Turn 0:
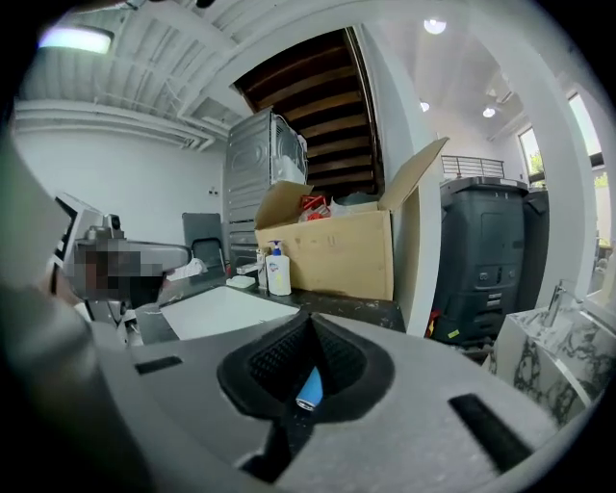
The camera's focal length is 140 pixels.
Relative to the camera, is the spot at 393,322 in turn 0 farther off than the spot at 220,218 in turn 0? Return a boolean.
False
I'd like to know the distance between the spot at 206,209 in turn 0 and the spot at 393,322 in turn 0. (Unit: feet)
9 ft
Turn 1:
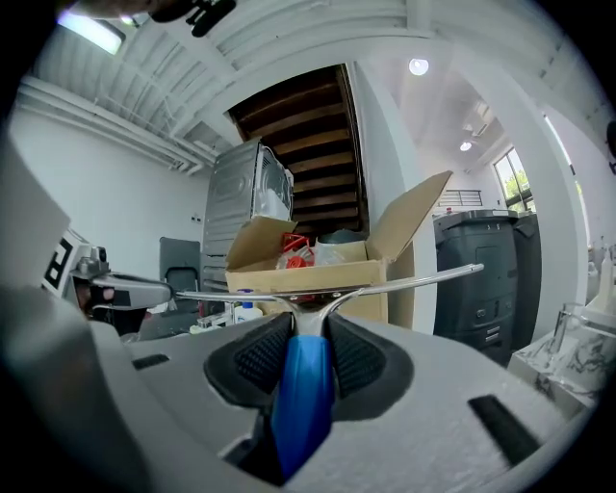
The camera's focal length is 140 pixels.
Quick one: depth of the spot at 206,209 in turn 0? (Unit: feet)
7 ft
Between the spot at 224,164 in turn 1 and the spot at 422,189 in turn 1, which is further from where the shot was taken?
The spot at 224,164 in turn 1
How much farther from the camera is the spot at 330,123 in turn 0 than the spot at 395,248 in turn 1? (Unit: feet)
4 ft
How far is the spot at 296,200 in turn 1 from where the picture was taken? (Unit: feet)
7 ft
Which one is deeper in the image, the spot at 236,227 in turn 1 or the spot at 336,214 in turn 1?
The spot at 336,214 in turn 1
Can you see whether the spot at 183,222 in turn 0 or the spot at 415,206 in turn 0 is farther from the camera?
The spot at 183,222 in turn 0
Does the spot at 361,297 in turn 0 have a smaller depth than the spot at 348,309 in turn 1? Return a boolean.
False
